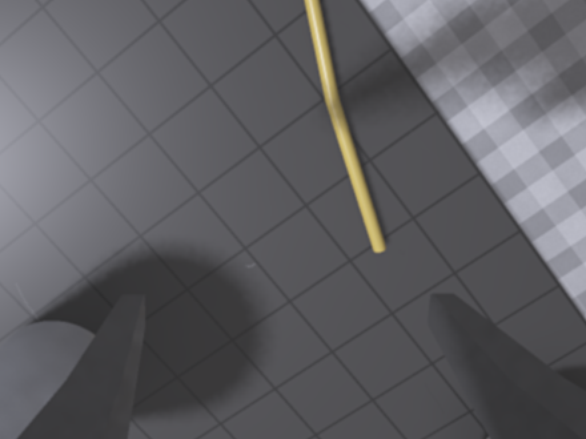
The spot at pixel (x=294, y=370) lies ahead of the gripper tips, along the gripper axis, by 4 inches.
For the jaws to reach the spot at pixel (x=183, y=3), they need to travel 1 inch to the left, 3 inches up and 4 inches forward.
To face the spot at pixel (x=294, y=370) head-on, the hand should translate 1 inch to the right and 4 inches down.
